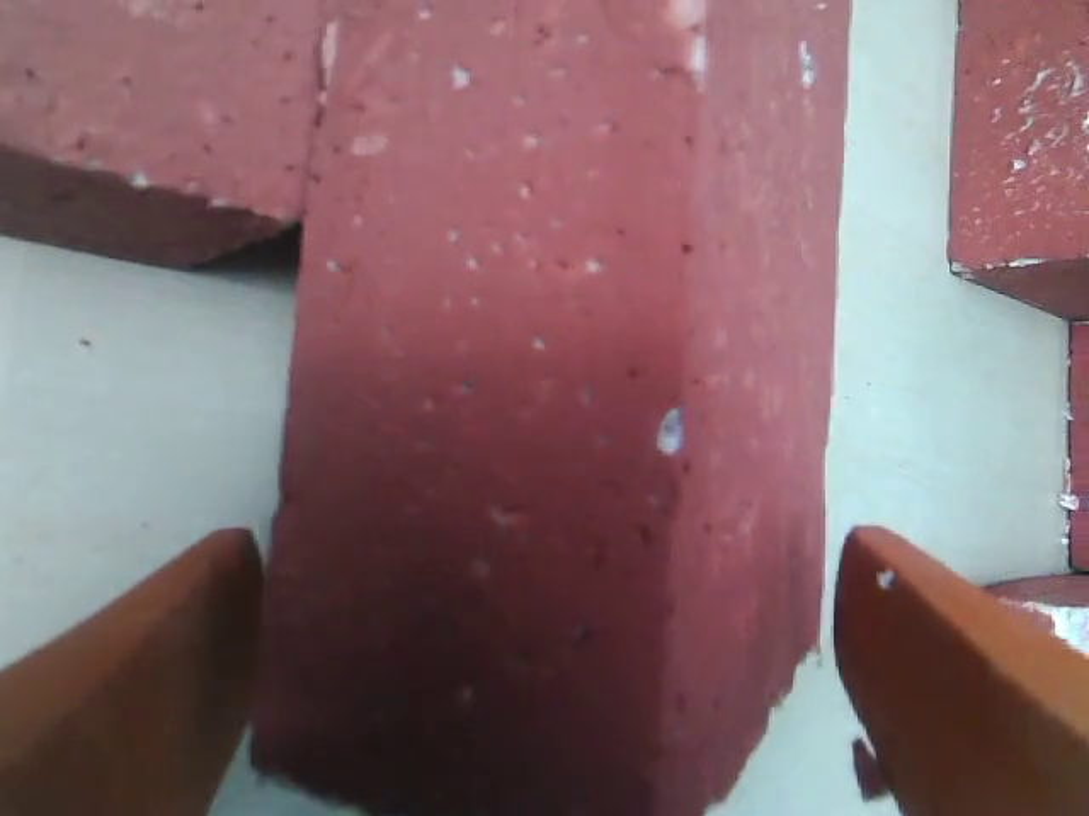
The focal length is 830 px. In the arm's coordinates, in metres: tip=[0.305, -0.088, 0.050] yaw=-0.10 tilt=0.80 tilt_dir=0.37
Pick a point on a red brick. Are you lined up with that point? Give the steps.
Red brick: pixel (1018, 242)
Where the gripper would land if lowered straight down: (553, 593)
Offset right in the image ≈ 0.273 m
Offset up in the image ≈ 0.076 m
Image right, in the arm's axes = (cos(yaw), sin(yaw)) = (cos(-0.10), sin(-0.10)) = (0.995, -0.100)
Image up, in the arm's axes = (-sin(yaw), cos(yaw)) = (0.100, 0.995)
Move = offset right × image right + offset up × image up = 0.273 × (0.995, -0.100) + 0.076 × (0.100, 0.995) = (0.279, 0.048) m
Goal = tip + move = (0.305, -0.088) + (0.279, 0.048) = (0.584, -0.040) m
Distance to move = √(0.279² + 0.048²) = 0.283 m
Lined up (within 0.02 m)? 0.283 ≥ 0.02, so no
